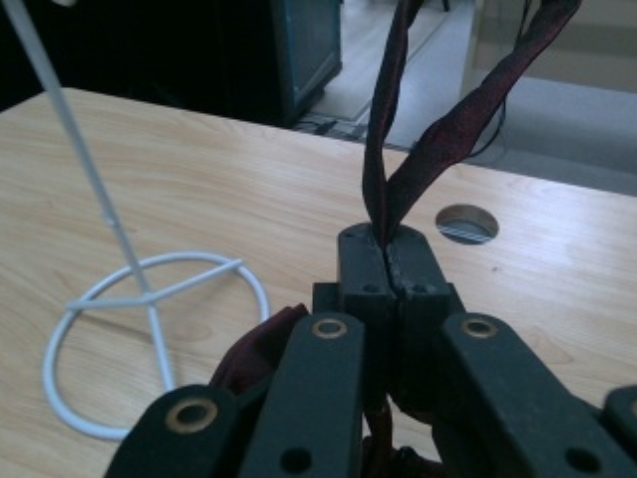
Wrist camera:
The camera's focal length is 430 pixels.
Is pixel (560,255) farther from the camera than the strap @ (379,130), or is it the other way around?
Pixel (560,255) is farther.
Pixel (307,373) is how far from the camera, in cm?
It's roughly 6.1cm from the lens.
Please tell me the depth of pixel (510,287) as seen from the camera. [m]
Looks like 0.290m.
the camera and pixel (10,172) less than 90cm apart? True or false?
True
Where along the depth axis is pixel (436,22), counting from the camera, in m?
I'd estimate 2.697m.
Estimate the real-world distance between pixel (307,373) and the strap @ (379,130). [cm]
5.5cm
